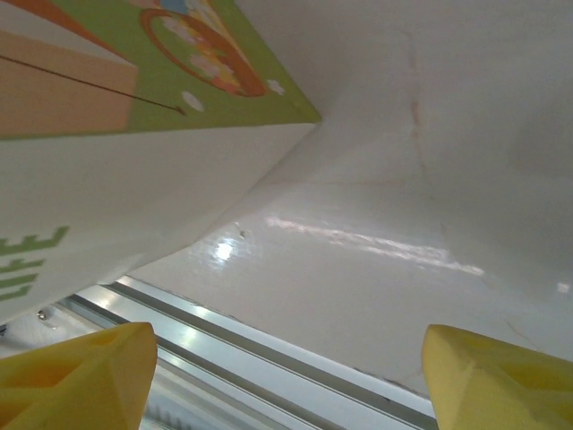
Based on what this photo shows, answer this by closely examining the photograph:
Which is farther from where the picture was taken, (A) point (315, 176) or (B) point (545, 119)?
(A) point (315, 176)

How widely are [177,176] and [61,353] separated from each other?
5.2 centimetres

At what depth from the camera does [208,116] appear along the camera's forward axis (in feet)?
0.30

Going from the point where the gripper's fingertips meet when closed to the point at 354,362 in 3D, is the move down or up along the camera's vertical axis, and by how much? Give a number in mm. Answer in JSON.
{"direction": "down", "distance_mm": 36}

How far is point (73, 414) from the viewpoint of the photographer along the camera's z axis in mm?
61

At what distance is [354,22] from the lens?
5.13 inches

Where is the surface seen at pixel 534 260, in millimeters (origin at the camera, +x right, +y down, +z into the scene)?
(86, 16, 120)

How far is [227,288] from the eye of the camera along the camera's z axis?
0.20 meters

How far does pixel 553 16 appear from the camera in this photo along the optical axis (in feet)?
0.34

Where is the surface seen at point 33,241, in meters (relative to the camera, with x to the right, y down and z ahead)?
(-0.059, 0.006, 0.081)

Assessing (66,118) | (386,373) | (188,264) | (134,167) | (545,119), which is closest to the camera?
(66,118)

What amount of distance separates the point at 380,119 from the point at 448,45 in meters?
0.03

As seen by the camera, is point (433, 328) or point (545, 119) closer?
point (433, 328)

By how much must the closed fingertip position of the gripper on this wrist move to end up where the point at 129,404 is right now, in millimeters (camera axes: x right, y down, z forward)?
(-37, 10, -13)

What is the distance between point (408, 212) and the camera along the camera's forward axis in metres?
0.14

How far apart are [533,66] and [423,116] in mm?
34

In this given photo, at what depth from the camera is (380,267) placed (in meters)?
0.15

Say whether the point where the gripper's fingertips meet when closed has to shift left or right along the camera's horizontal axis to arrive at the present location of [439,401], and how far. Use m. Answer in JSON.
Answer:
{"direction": "right", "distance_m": 0.036}

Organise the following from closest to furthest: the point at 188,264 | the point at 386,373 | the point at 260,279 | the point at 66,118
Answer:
1. the point at 66,118
2. the point at 386,373
3. the point at 260,279
4. the point at 188,264

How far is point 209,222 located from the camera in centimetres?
18.1

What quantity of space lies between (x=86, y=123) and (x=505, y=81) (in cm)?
12.0

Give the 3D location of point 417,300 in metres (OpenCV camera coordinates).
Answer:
(0.055, 0.035, 0.144)

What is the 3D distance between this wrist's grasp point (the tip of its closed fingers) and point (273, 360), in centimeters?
10.9

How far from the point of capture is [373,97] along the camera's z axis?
134mm

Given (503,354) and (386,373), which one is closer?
(503,354)

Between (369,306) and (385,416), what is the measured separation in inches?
2.15

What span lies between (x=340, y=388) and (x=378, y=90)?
0.460ft
